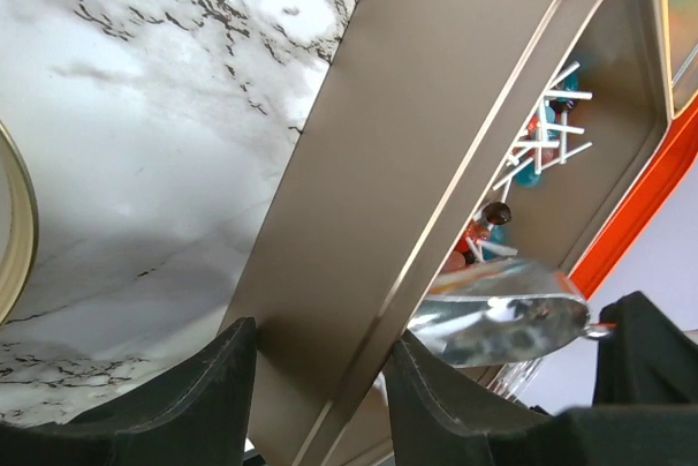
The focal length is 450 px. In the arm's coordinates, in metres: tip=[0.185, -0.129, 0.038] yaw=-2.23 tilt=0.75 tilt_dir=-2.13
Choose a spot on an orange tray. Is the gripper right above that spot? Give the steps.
Orange tray: pixel (669, 165)
Going straight down, the gripper lands at: (266, 276)
Error right in the picture: about 0.402 m
Error up in the picture: about -0.111 m, after correcting for the viewing angle (in raw pixels, the point is above the landing spot)
Picture right, in the arm's axes = (cos(yaw), sin(yaw)) = (cos(-2.23), sin(-2.23)) = (-0.612, -0.790)
Picture up, in the arm's axes = (-sin(yaw), cos(yaw)) = (0.790, -0.612)
Move = error right * picture right + error up * picture up = 0.402 * (-0.612, -0.790) + (-0.111) * (0.790, -0.612) = (-0.334, -0.250) m
Goal = tip + move = (0.185, -0.129) + (-0.334, -0.250) = (-0.149, -0.379) m
Distance to move = sqrt((-0.334)^2 + (-0.250)^2) = 0.417 m
Lined up (within 0.02 m)? 0.417 >= 0.02, so no
